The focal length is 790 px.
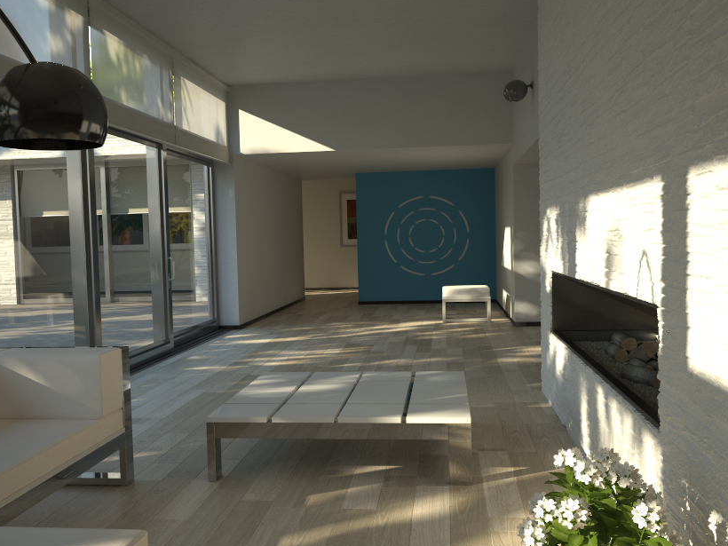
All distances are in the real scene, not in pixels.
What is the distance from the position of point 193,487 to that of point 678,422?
7.14 ft

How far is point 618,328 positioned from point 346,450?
2028mm

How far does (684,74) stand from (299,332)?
7544 millimetres

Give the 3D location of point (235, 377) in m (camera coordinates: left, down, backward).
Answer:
(1.05, 0.86, -6.43)

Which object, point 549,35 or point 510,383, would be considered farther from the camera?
point 510,383

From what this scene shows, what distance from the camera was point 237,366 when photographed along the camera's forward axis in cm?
702

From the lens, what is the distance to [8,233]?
16.1 ft

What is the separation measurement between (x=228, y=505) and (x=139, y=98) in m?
4.65

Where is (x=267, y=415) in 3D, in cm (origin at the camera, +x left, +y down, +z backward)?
(45, 66, -366)

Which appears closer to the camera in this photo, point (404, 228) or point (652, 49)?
point (652, 49)

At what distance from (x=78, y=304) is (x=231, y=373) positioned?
4.70ft

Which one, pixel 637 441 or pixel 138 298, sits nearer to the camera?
pixel 637 441

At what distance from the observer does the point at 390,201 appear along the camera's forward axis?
13.1 m

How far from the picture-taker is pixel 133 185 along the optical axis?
717cm

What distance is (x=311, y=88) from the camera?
969cm

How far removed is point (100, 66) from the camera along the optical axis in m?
6.16

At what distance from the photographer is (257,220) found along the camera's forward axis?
1098 centimetres

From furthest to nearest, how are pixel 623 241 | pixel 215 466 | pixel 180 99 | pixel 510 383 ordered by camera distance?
pixel 180 99 > pixel 510 383 > pixel 215 466 > pixel 623 241

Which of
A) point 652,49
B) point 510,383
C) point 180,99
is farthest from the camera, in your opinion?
point 180,99

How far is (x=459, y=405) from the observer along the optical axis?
3785 millimetres

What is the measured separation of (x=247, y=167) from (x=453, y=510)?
7905mm

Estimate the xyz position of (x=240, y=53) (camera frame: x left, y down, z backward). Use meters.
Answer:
(1.28, -2.27, -8.14)

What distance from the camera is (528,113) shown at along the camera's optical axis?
303 inches
